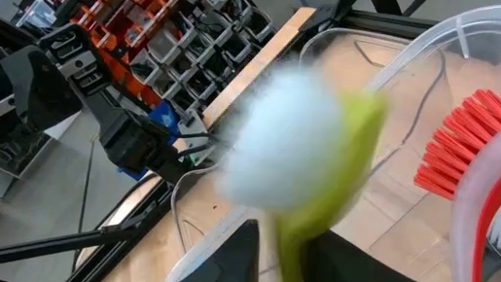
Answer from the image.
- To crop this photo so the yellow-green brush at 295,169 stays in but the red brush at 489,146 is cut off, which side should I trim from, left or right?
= right
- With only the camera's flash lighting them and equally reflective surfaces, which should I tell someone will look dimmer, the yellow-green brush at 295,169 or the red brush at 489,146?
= the red brush
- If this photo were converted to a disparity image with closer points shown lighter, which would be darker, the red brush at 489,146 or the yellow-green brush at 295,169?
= the red brush
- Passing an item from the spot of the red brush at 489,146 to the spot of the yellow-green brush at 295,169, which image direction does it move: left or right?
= left
